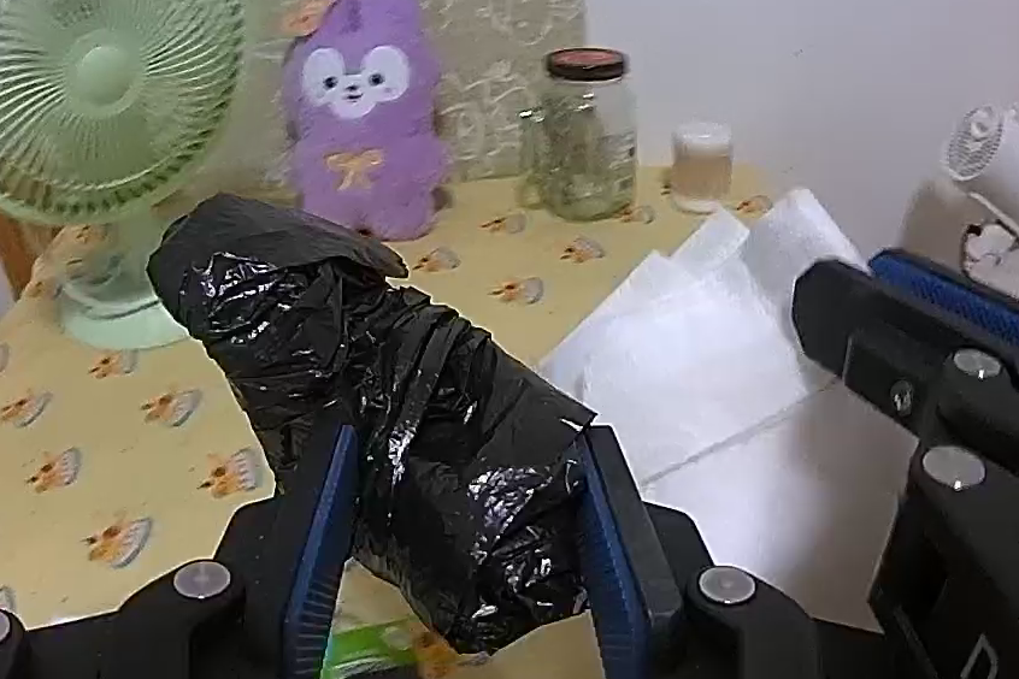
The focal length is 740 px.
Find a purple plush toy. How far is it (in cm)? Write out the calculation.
Pixel: (361, 120)
Opposite edges: (290, 121), (434, 107)
Size in the image = sqrt((434 - 290)^2 + (121 - 107)^2) = 145 px
True size: about 12.4 cm
Depth = focal length * true size / size in the image = 740 * 12.4 / 145 = 63.3 cm
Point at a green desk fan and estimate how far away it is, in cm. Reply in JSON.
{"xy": [88, 84], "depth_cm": 38.2}
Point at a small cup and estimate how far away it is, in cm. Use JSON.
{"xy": [702, 169], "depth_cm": 63.4}
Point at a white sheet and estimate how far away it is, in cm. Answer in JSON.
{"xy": [702, 337], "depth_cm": 13.5}
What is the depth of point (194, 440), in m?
0.418
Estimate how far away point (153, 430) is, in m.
0.425
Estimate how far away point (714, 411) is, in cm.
13.0
